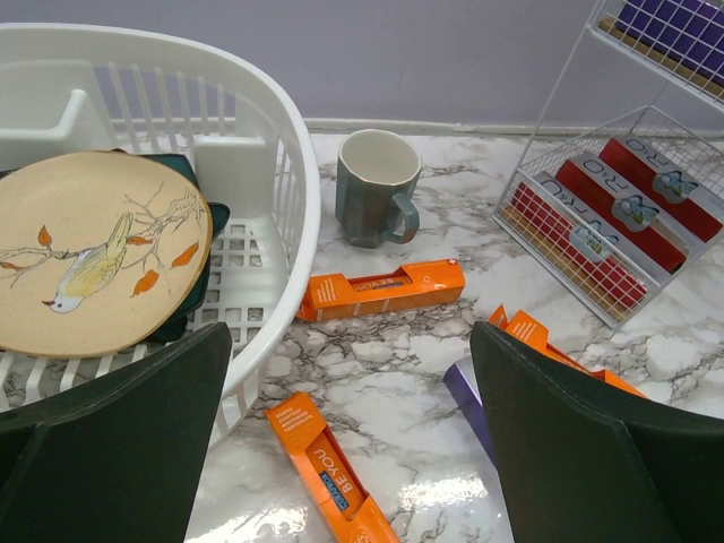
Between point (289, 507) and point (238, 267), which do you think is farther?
point (238, 267)

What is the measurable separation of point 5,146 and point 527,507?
19.76 inches

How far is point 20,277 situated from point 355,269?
0.302 metres

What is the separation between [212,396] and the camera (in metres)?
0.134

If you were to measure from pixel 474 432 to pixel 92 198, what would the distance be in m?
0.408

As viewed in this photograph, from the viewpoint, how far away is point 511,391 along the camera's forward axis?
0.108 meters

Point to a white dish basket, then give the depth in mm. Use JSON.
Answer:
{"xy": [277, 170], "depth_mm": 445}

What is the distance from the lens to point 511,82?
2.123 feet

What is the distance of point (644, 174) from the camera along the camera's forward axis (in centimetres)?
59.9

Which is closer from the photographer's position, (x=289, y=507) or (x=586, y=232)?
(x=289, y=507)

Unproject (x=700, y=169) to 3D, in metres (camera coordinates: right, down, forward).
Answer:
(0.538, -0.173, 0.701)

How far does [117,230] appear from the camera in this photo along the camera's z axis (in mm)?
392

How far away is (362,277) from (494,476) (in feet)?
0.730

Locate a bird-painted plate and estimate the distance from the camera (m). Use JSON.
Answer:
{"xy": [96, 249], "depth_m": 0.381}

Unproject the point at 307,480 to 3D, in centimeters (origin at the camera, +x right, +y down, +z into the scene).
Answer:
(-4.3, 15.2, 32.9)

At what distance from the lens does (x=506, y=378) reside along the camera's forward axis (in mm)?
112

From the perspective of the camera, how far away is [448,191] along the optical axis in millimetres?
586

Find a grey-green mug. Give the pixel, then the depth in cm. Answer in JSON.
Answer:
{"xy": [380, 188], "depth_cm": 41.6}

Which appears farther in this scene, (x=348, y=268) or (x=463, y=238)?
(x=463, y=238)

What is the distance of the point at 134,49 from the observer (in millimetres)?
421
